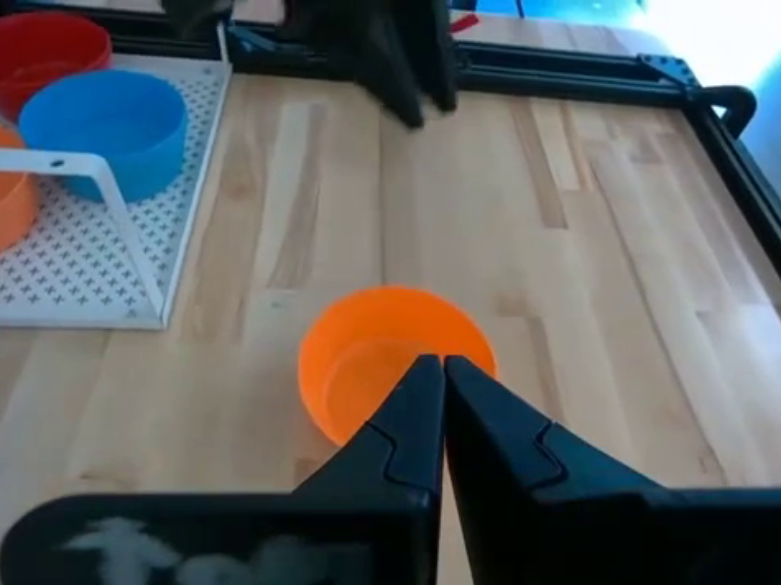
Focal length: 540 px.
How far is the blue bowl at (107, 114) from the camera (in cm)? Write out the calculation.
True size ≈ 11.8 cm
Opposite edges: (48, 87), (182, 161)
Apparent size = sqrt((182 - 48)^2 + (161 - 87)^2) = 153 px
Depth = focal length * true size / apparent size = 540 * 11.8 / 153 = 41.6 cm
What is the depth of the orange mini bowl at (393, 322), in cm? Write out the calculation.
True size ≈ 11.6 cm
Opposite edges: (300, 390), (466, 315)
Apparent size = sqrt((466 - 300)^2 + (390 - 315)^2) = 182 px
Depth = focal length * true size / apparent size = 540 * 11.6 / 182 = 34.4 cm
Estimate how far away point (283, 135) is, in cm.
50.9
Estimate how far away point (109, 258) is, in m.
0.395
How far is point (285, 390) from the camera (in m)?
0.350
